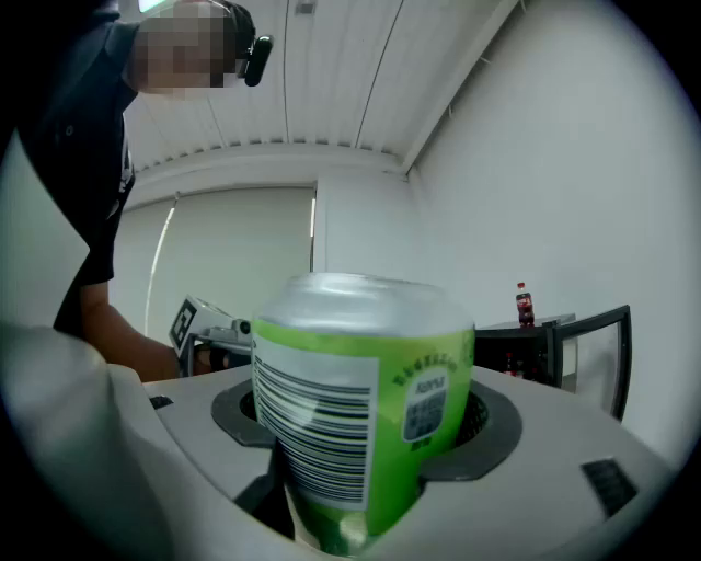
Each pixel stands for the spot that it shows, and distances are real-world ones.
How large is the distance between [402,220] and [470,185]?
65.0 centimetres

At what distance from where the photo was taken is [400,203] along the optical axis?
152.2cm

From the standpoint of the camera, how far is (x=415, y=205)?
1553 mm

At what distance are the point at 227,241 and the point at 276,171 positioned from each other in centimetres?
85.3

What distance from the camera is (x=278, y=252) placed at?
1348mm

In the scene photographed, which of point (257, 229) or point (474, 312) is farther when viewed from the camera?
point (257, 229)

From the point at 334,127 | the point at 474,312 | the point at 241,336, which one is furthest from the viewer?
the point at 334,127

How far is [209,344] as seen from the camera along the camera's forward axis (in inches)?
5.11

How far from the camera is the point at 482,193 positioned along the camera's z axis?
34.66 inches

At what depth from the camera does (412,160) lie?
147.6cm

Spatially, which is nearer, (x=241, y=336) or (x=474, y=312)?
(x=241, y=336)

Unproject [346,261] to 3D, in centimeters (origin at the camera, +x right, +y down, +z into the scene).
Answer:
(-5.1, -14.2, 127.1)

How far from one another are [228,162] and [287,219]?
923mm

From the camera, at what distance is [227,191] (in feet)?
4.61

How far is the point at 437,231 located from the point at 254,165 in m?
1.89

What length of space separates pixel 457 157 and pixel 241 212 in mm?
2008

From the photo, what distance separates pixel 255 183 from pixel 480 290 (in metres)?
2.19

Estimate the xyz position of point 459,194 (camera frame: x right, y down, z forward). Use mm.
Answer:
(826, -664, 1076)

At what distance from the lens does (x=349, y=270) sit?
1.26 meters

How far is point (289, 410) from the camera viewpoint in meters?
0.05

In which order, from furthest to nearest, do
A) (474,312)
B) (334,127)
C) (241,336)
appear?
(334,127), (474,312), (241,336)

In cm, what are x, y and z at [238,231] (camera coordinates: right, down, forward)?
(-107.3, -44.8, 133.2)

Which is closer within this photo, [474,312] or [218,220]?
[474,312]
